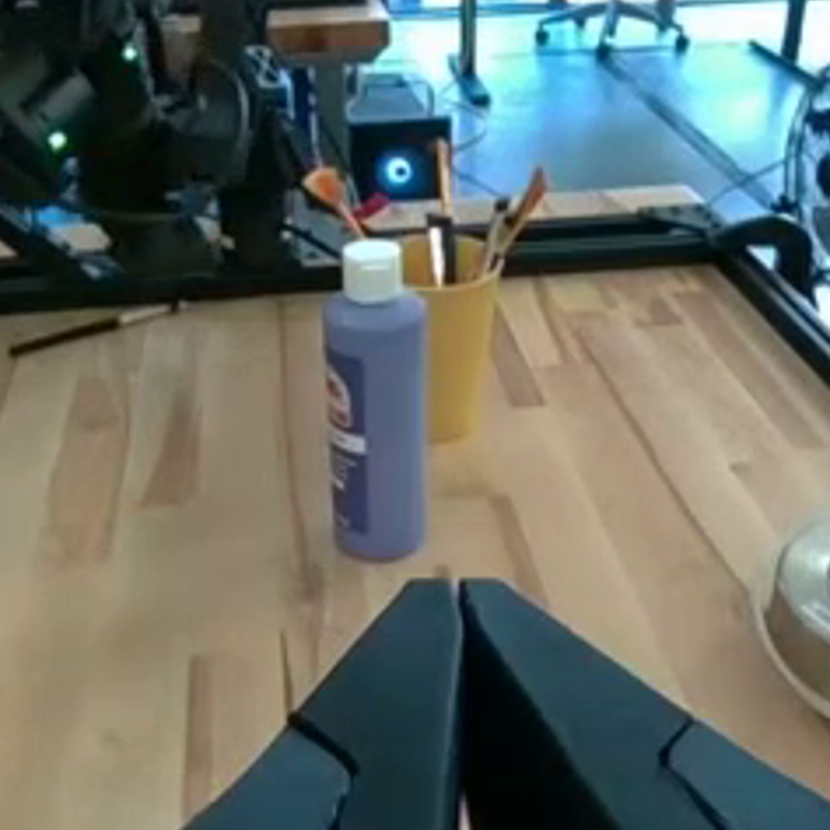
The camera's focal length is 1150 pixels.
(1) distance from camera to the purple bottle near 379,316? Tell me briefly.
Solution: The purple bottle near 379,316 sits about 52.7 centimetres away.
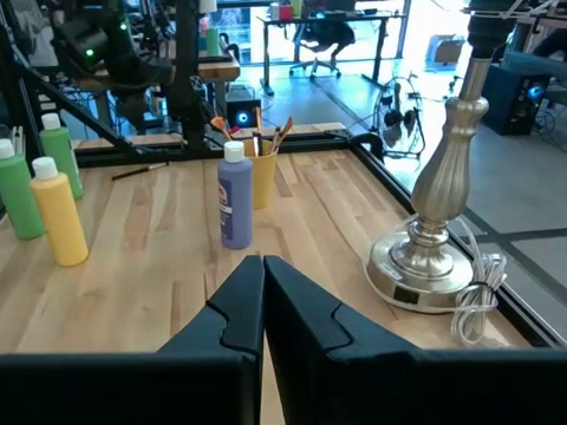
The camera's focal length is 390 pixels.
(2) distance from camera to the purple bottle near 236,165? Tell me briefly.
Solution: The purple bottle near 236,165 sits about 52.9 centimetres away.
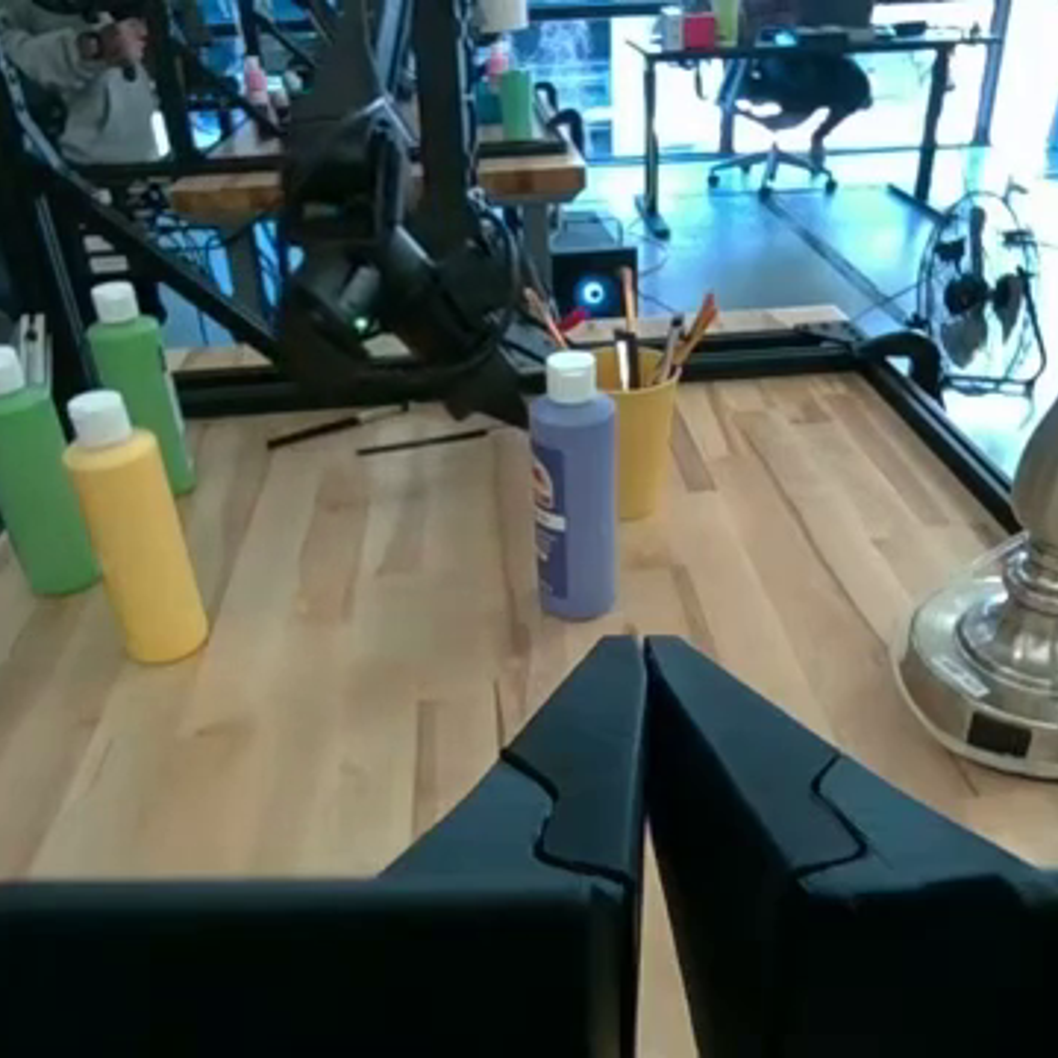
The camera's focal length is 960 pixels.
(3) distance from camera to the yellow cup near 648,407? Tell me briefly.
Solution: The yellow cup near 648,407 sits about 64.1 centimetres away.
